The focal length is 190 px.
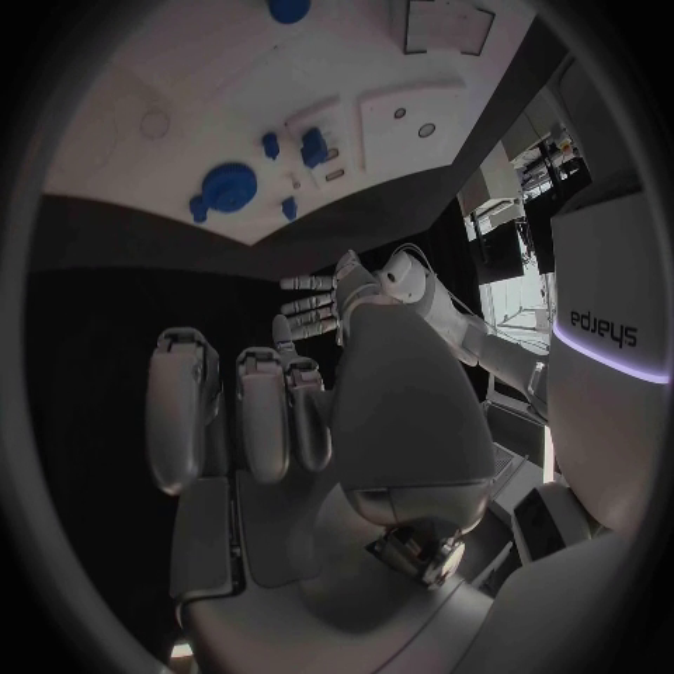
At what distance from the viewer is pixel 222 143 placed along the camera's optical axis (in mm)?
114

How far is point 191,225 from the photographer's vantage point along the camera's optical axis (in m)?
0.194

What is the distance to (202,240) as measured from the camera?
0.238 meters

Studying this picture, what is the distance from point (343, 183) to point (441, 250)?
1342 millimetres

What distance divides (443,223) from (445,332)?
1.220 metres

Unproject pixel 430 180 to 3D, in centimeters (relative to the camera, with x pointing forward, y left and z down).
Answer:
(28.1, -18.5, -23.4)

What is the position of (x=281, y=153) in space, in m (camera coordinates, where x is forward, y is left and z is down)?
(0.155, 0.052, -0.149)

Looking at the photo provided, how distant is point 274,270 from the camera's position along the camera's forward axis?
515mm

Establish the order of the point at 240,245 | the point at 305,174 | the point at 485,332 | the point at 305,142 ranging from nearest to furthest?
the point at 305,142, the point at 305,174, the point at 240,245, the point at 485,332

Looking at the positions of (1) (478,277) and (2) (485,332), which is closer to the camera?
(2) (485,332)

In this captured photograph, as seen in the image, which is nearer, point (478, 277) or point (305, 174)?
point (305, 174)

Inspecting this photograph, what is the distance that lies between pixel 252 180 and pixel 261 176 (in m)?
0.018

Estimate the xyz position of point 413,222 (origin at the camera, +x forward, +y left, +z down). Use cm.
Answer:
(49.6, -24.4, -27.1)

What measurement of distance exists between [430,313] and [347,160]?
0.311m

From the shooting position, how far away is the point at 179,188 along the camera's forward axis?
0.426 feet

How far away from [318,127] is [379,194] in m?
0.205

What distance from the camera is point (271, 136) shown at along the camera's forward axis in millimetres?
130

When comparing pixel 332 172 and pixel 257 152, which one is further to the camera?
pixel 332 172

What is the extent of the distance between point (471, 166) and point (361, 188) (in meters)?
0.223

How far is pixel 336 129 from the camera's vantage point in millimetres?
140

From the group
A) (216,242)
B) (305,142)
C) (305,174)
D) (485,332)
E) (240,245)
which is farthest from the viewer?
(485,332)

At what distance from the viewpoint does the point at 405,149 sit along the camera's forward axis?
0.185 m

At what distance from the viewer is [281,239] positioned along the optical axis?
0.354 meters
